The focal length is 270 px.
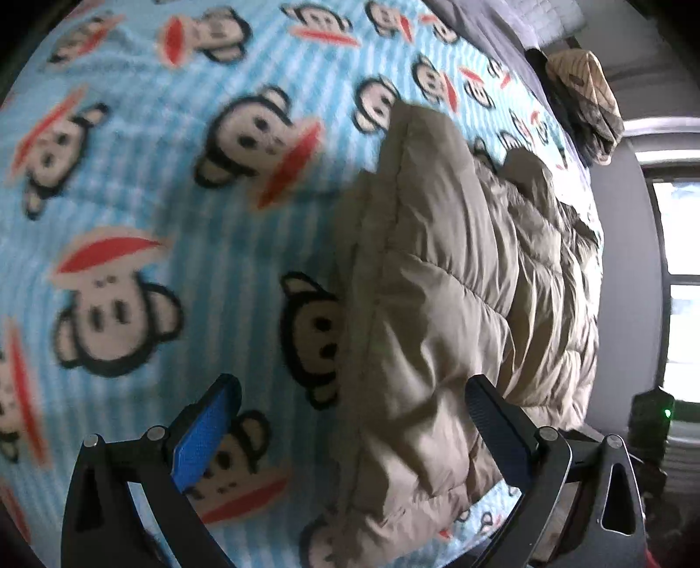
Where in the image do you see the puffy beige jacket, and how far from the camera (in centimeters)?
[459, 279], 10.5 centimeters

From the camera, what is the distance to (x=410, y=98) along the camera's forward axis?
0.192m

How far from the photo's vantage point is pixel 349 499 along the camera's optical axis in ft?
0.279

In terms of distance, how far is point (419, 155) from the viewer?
0.312 feet

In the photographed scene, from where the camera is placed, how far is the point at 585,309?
8.37 inches

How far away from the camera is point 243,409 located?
0.118 m

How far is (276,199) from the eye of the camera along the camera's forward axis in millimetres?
134

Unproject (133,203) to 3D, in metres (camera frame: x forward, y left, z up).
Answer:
(0.093, 0.107, 0.046)

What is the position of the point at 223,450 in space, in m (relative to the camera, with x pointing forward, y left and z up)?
(0.110, 0.065, -0.078)

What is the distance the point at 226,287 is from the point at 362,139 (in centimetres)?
13.0

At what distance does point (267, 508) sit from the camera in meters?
0.117

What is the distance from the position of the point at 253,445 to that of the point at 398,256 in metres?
0.117

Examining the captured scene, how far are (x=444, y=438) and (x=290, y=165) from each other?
15.8 centimetres

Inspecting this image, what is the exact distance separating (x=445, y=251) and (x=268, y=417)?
11.5cm

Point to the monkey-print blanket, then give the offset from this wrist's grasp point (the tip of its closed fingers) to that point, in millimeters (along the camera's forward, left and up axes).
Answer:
[175,209], offset (-25, 86, 78)

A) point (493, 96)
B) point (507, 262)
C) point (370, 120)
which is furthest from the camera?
point (493, 96)

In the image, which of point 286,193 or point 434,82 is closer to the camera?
point 286,193

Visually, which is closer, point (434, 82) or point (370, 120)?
point (370, 120)

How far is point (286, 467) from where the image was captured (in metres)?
0.127
